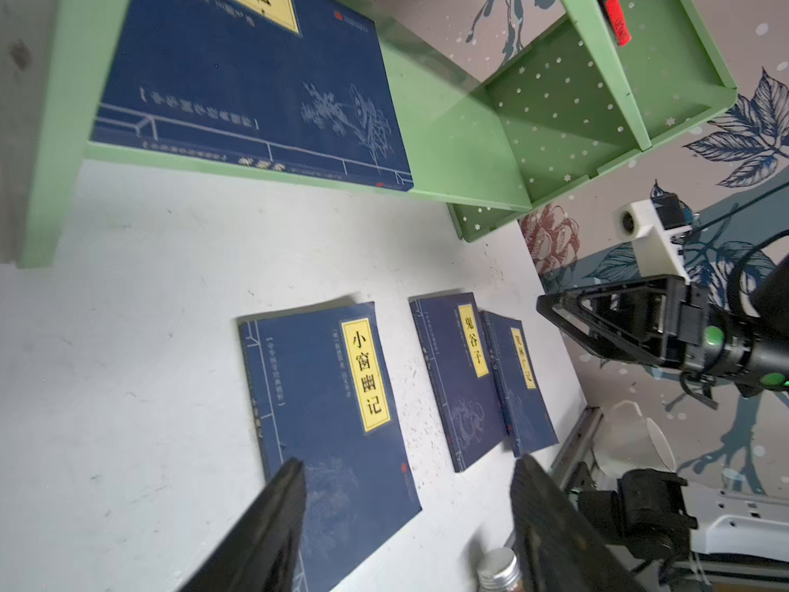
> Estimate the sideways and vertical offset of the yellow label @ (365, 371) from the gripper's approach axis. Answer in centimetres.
3.6 to the left / 13.8 down
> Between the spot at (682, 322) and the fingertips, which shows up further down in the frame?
the fingertips
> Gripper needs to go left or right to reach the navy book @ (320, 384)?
left
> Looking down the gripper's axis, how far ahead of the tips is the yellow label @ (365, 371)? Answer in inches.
7.5
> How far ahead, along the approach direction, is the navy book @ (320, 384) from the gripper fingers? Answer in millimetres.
160
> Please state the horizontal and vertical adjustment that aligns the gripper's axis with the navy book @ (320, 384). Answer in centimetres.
6.9 to the left / 12.3 down
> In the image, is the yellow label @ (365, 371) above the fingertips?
yes
